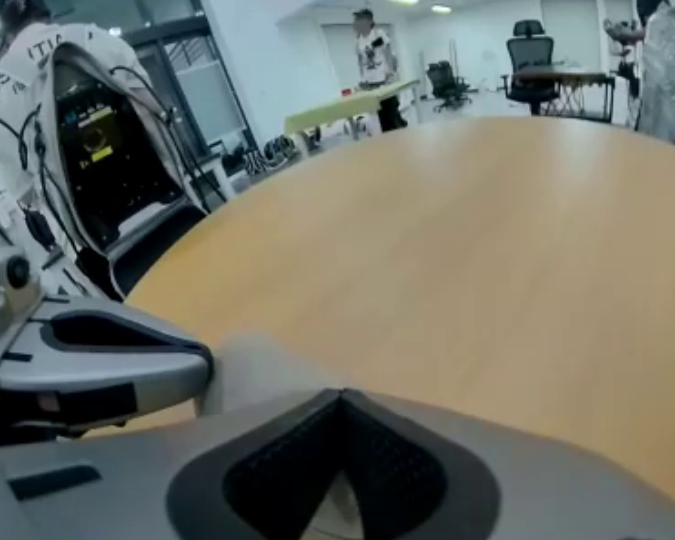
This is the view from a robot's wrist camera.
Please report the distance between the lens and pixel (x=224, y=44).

134.1 inches

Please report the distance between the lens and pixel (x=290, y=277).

12.0 inches

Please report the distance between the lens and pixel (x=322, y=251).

12.8 inches

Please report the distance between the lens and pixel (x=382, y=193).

16.0 inches

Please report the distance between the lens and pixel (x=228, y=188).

67.5 inches

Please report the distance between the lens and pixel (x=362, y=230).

13.4 inches

